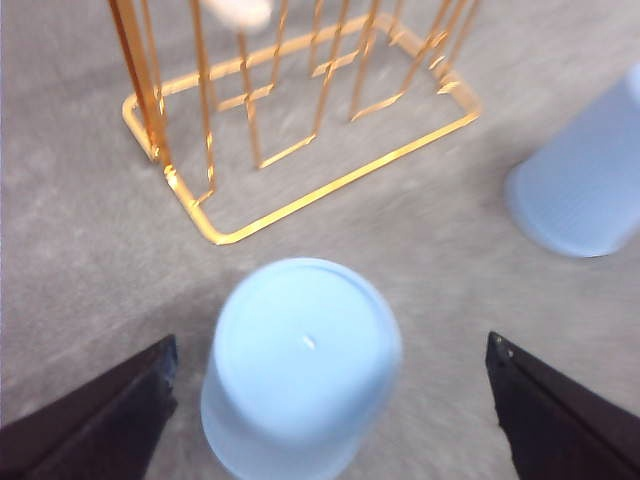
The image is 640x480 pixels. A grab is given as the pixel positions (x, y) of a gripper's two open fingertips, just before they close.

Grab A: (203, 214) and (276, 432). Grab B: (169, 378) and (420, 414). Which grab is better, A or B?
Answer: B

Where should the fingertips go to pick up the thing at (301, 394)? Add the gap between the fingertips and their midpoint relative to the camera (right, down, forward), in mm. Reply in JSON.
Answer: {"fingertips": [[196, 329], [406, 407]], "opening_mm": 81, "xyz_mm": [-12, 46, 164]}

